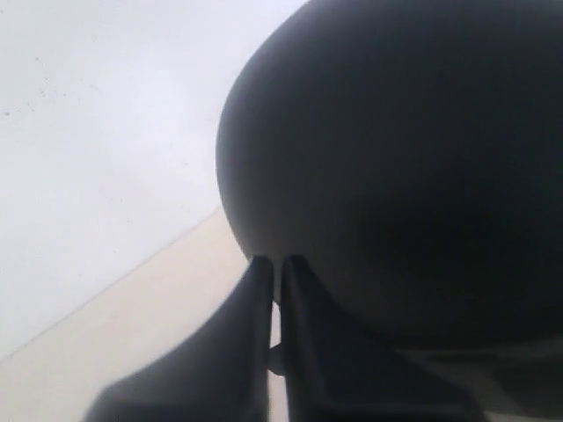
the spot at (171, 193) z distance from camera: 0.626 metres
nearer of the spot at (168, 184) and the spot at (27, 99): the spot at (27, 99)
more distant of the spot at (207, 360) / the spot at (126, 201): the spot at (126, 201)
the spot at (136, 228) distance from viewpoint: 0.619 metres
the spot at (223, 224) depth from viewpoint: 0.681 metres
